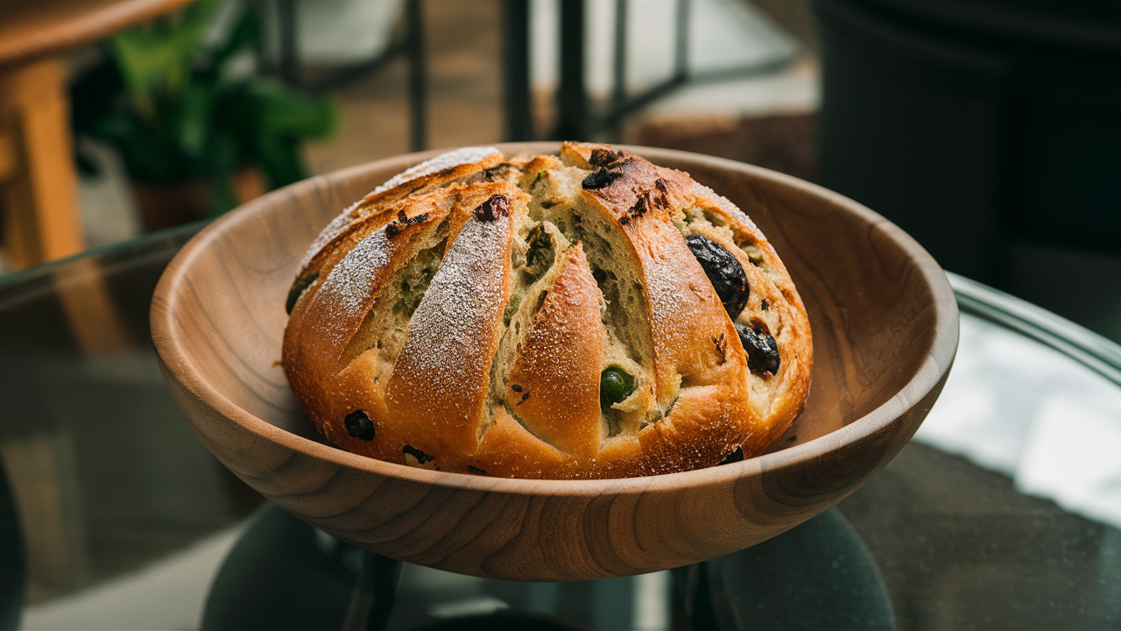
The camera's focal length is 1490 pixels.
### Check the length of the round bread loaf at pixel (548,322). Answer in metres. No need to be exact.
Somewhere around 0.20 metres.

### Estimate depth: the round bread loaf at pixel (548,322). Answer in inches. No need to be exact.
Roughly 22 inches from the viewpoint.

